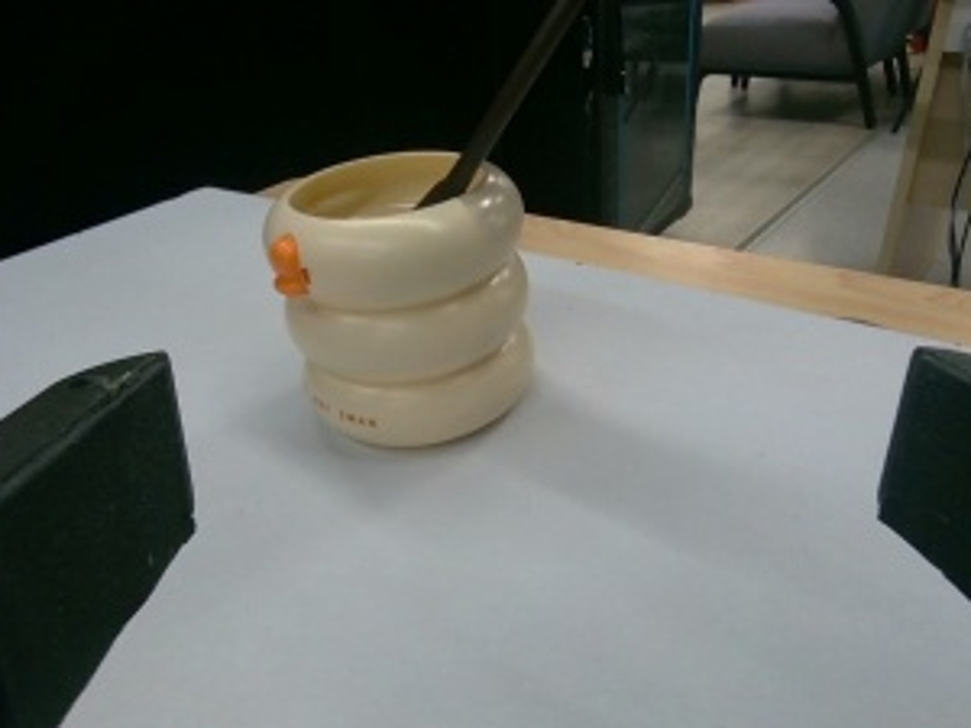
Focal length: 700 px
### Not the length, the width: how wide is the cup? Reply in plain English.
Approximately 0.095 m.

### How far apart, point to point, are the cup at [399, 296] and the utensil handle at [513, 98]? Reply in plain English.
They're about 0.078 m apart.

